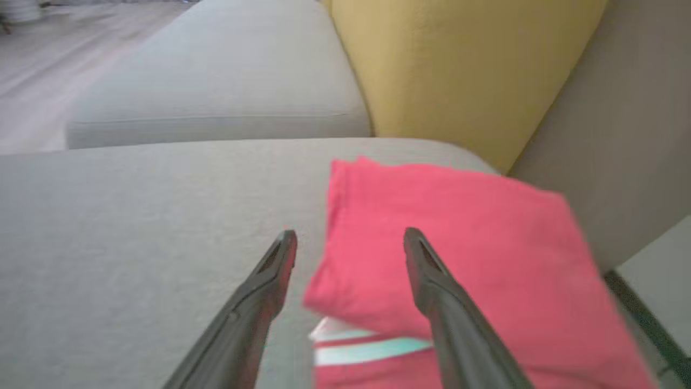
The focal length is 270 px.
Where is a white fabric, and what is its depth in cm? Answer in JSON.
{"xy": [238, 74], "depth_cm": 51.3}
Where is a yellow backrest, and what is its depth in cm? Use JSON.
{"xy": [464, 62], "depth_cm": 38.5}
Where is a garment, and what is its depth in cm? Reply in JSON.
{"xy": [498, 225], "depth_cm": 20.3}
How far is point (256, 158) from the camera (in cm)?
31.5
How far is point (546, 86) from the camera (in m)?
0.426
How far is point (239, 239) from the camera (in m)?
0.224
